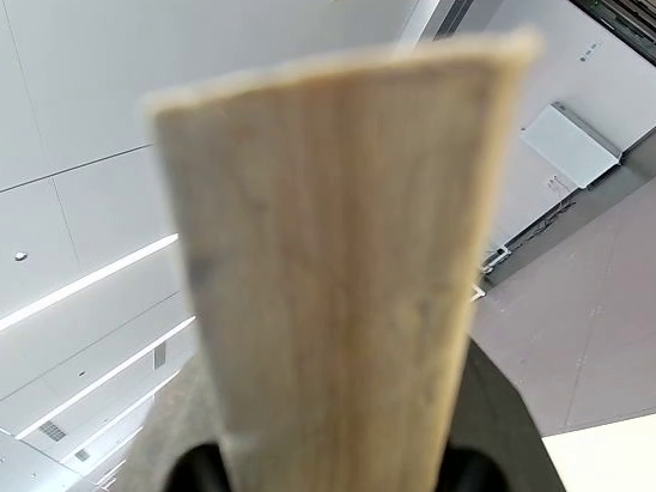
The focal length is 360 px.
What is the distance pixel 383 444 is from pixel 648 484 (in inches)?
19.40

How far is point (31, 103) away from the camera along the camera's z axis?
155.5 centimetres

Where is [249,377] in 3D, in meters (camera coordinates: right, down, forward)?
(-0.012, 0.021, 0.057)

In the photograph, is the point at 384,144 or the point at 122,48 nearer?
the point at 384,144

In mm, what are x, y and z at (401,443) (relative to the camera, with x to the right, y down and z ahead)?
(12, 33, 59)

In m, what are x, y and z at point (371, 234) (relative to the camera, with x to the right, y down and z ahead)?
(0.006, -0.002, 0.050)

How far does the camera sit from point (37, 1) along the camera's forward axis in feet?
4.33

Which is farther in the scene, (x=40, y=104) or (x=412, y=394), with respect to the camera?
(x=40, y=104)

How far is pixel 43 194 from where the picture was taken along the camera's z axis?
1889 mm

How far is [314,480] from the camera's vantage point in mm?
62

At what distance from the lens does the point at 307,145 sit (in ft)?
0.16

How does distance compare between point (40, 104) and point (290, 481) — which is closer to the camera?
point (290, 481)

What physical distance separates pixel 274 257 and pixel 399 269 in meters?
0.02

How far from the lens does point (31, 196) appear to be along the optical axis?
185.4 cm

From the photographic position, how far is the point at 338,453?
0.198ft

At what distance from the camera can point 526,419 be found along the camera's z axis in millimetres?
61

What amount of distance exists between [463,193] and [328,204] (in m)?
0.02

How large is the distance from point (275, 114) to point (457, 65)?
0.077 ft

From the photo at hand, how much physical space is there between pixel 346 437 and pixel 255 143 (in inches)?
1.90

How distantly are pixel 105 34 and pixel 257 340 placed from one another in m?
1.98

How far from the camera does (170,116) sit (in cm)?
4.8
